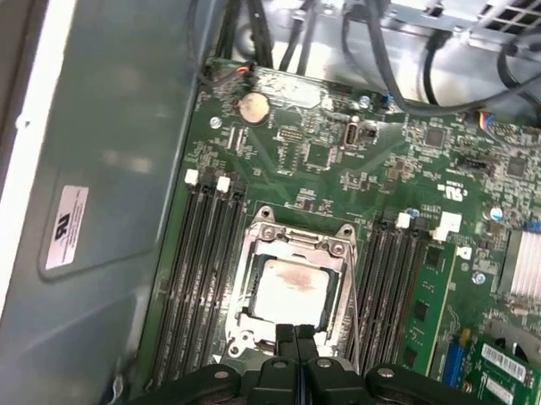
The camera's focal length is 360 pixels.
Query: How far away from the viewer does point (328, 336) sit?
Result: That's 23.1 cm.
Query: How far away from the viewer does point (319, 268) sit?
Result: That's 22.9 cm.
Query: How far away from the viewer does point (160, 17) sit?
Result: That's 16.2 cm.
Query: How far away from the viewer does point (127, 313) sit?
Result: That's 21.4 cm.
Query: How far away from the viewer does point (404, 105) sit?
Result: That's 21.9 cm.
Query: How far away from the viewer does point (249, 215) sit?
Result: That's 23.7 cm.
